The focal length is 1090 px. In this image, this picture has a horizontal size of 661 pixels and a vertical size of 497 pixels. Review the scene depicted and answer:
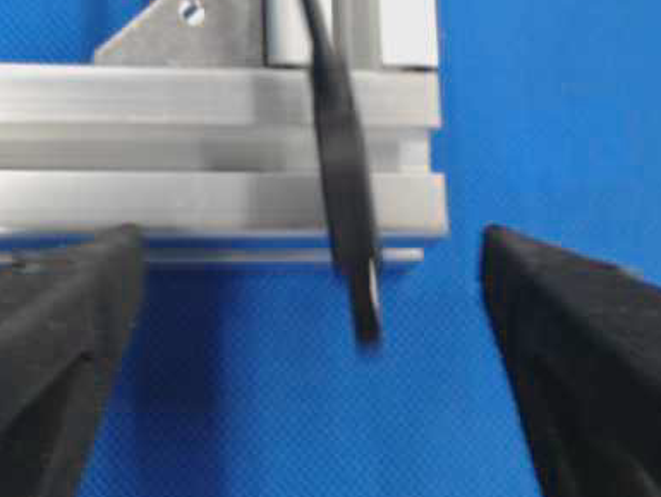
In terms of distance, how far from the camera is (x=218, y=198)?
0.185m

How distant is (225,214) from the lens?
0.607 ft

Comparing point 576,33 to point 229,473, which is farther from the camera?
point 576,33

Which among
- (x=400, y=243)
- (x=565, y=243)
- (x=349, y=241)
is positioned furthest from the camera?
(x=565, y=243)

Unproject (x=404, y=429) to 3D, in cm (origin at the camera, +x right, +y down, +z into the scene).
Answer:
(1.4, 3.4, 20.7)

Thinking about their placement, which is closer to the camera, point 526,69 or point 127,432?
point 127,432

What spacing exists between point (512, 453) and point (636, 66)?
87 millimetres

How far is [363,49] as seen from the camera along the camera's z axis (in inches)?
7.72

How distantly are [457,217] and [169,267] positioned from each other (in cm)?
5.8

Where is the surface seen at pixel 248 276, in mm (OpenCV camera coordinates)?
(-16, 5, 210)

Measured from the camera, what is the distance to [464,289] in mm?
216

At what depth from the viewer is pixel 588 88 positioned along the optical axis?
230 millimetres

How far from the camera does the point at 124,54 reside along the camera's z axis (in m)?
0.199

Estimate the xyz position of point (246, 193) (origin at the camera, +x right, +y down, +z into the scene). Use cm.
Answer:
(-1.4, -0.9, 18.6)

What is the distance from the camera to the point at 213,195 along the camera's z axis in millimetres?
185

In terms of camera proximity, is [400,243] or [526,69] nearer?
[400,243]

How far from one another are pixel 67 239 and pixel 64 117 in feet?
0.070

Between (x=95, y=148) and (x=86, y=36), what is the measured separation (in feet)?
0.123

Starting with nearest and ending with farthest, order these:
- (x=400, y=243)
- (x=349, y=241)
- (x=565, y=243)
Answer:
(x=349, y=241) < (x=400, y=243) < (x=565, y=243)

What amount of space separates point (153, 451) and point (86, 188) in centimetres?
5.0

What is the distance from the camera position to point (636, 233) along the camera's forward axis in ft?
0.735

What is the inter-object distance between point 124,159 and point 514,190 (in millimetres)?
80

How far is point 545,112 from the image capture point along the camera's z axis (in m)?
0.228
